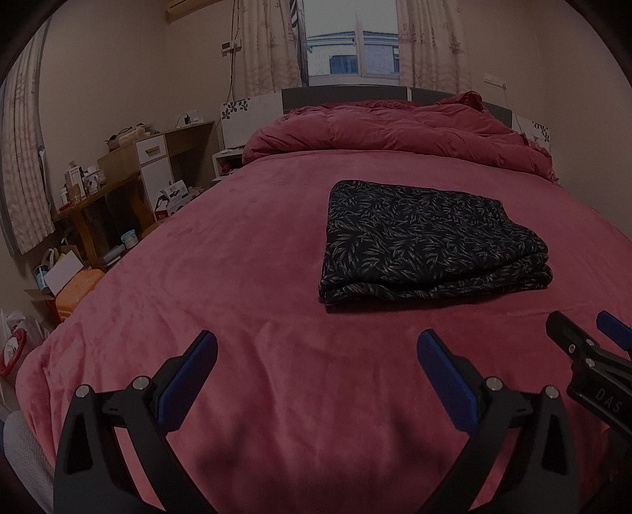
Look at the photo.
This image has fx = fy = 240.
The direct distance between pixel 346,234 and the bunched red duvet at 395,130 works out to 95 centimeters.
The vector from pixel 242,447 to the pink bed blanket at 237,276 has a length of 20 centimeters.
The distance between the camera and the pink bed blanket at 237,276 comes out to 29 centimeters.
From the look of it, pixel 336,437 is 14 centimeters from the camera.
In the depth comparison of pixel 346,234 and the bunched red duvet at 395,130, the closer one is pixel 346,234.
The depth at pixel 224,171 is 174 centimeters.
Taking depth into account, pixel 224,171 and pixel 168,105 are 99 centimeters apart.
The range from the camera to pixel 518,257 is 21 centimeters.
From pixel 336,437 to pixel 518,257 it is 26 centimeters.
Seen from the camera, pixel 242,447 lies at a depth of 13 centimeters.
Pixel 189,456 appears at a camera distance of 12 centimeters.
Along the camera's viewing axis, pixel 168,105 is 158 centimeters out.
